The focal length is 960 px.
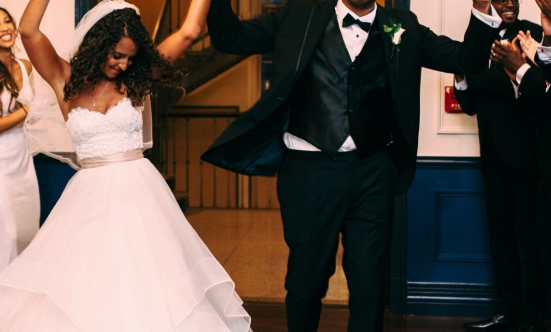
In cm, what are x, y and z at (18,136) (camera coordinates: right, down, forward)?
(-135, -16, 496)

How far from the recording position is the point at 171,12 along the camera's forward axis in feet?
39.8

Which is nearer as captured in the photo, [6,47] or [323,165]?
[323,165]

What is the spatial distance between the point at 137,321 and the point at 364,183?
3.49 ft

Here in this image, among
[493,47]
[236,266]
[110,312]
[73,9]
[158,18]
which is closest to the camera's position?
[110,312]

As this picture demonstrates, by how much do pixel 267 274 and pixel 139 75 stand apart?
12.1 feet

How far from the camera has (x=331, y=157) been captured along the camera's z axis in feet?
12.4

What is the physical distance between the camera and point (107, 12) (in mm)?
3650

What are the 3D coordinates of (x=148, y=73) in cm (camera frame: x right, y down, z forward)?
(-49, -36, 370)

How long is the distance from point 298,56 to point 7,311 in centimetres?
148

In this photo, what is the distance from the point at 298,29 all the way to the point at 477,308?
2872 mm

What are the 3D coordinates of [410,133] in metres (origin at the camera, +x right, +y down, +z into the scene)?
(0.52, -0.13, 3.85)

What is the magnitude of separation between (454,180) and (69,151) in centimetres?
253

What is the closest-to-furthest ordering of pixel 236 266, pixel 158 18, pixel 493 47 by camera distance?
pixel 493 47
pixel 236 266
pixel 158 18

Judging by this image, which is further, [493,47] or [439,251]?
[439,251]

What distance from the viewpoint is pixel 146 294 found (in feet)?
11.0

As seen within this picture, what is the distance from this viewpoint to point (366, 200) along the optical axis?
3.80 metres

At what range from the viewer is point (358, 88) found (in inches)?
149

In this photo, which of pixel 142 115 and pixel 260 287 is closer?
pixel 142 115

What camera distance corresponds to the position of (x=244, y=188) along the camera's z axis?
11.4m

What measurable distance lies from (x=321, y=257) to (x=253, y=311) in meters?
2.31

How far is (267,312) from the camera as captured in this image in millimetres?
6037

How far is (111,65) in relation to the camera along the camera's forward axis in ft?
11.9
